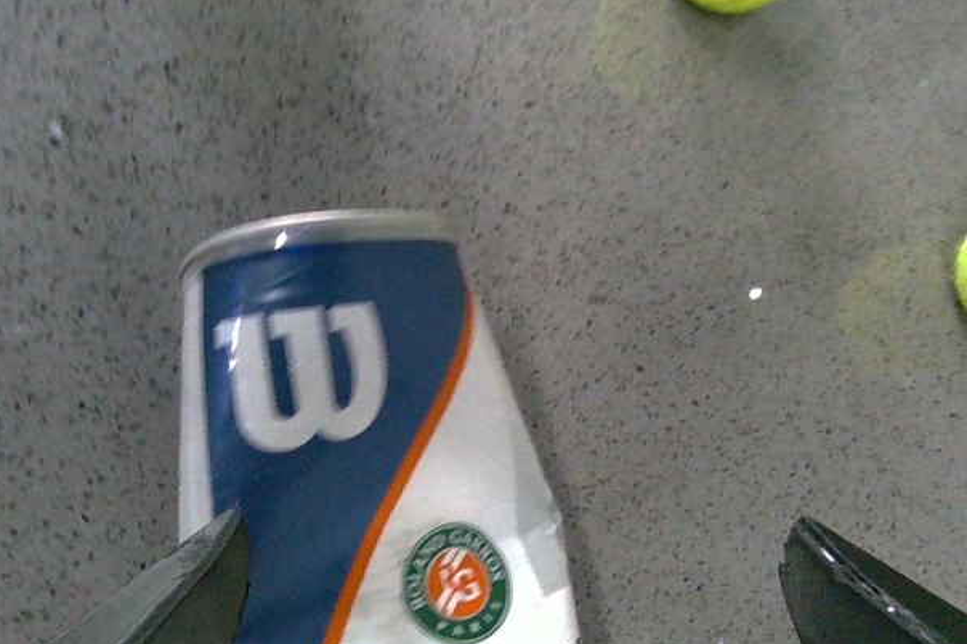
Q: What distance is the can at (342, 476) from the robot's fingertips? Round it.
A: 2 in.
